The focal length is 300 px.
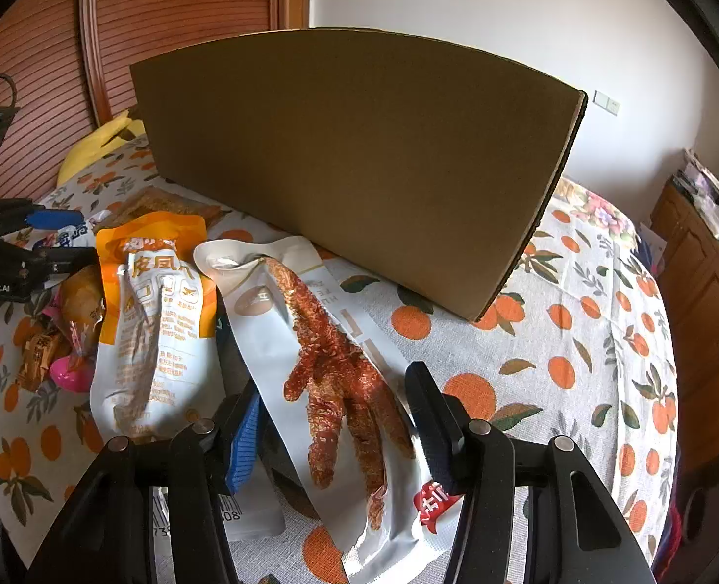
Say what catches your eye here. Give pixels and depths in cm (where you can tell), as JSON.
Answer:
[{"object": "tall cardboard box", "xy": [348, 162], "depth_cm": 12.4}, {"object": "orange-topped packet", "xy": [157, 309], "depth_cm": 10.2}, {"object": "long white chicken-foot packet", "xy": [338, 383], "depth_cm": 10.3}, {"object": "wooden cabinet", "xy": [701, 280]}]

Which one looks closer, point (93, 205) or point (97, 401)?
point (97, 401)

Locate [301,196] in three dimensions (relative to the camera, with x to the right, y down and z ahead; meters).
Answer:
(-0.031, -0.052, 0.156)

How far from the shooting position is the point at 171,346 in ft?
0.313

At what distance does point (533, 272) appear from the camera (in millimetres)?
185

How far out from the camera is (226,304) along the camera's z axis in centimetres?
12.2

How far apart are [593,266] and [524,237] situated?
163mm

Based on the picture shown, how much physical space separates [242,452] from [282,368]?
36mm

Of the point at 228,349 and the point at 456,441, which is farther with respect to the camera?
the point at 228,349

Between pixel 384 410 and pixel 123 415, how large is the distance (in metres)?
0.094

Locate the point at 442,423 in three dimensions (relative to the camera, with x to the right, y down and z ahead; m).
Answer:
(0.024, 0.038, 0.079)

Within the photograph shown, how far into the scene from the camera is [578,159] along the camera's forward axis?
135.8 centimetres

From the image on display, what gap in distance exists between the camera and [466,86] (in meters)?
0.077

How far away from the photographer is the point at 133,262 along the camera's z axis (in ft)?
0.366

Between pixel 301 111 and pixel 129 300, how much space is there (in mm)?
115

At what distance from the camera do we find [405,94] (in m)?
0.090

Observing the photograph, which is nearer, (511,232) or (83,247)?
(511,232)

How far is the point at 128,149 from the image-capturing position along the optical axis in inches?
11.56
